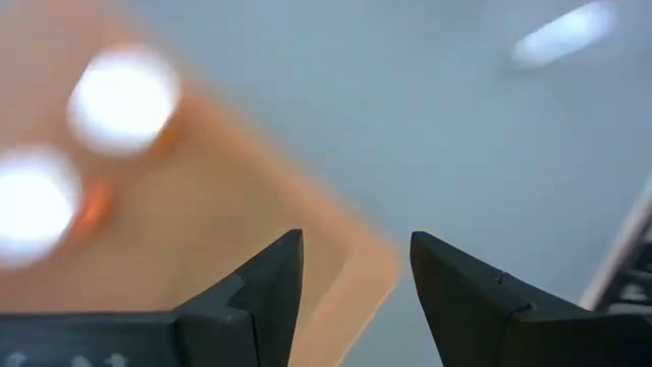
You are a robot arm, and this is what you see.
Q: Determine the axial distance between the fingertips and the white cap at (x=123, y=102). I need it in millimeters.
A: Estimated 81 millimeters.
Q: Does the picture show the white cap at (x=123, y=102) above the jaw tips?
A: Yes.
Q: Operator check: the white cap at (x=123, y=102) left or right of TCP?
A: From what I can see, left.
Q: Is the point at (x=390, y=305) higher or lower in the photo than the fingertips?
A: The point at (x=390, y=305) is lower in the photo.
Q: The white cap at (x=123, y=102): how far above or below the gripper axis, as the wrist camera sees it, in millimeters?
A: Should be 38 millimeters up.
